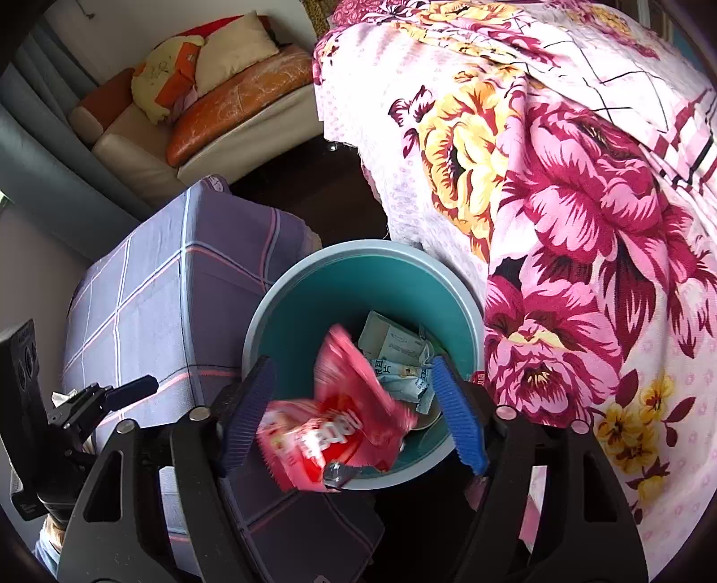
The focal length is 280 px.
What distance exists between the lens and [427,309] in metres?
0.33

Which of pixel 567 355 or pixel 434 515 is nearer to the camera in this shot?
pixel 567 355

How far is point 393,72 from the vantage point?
0.686 feet

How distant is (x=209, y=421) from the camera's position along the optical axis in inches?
2.66

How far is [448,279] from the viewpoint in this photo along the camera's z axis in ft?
0.76

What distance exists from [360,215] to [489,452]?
0.90 m

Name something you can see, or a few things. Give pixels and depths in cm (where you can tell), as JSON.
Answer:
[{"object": "red snack wrapper", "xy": [331, 425]}, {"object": "bin", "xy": [269, 322], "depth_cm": 28.6}]

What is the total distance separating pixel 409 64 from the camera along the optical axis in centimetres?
20.2

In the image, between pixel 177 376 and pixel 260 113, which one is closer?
pixel 177 376

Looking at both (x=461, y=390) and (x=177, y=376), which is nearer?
(x=461, y=390)

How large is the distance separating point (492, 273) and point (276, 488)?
0.940 ft

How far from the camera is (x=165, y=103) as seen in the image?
0.79 metres

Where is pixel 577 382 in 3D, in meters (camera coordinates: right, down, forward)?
(0.115, 0.048, 0.101)

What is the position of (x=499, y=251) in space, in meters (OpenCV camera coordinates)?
(0.079, -0.020, 0.133)

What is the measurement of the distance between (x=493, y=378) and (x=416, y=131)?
193 millimetres

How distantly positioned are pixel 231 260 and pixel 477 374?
31.9 cm

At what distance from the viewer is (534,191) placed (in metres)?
0.12

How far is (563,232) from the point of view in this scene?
0.10m
